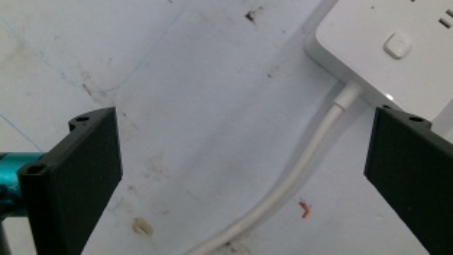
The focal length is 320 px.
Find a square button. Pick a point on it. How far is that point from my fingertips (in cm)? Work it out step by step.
Where the fingertips would meet: at (242, 142), depth ≈ 11.4 cm
Square button: at (398, 44), depth ≈ 17.9 cm
Forward = object depth − fingertip depth = 17.9 − 11.4 = 6.5 cm
Right of the fingertips ≈ 9.5 cm
Down from the fingertips ≈ -5.2 cm
Total distance = √(forward² + right² + down²) = √(6.5² + 9.5² + (-5.2)²) = 12.6 cm
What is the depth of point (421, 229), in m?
0.082
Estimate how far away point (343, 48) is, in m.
0.183
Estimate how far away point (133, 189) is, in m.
0.220
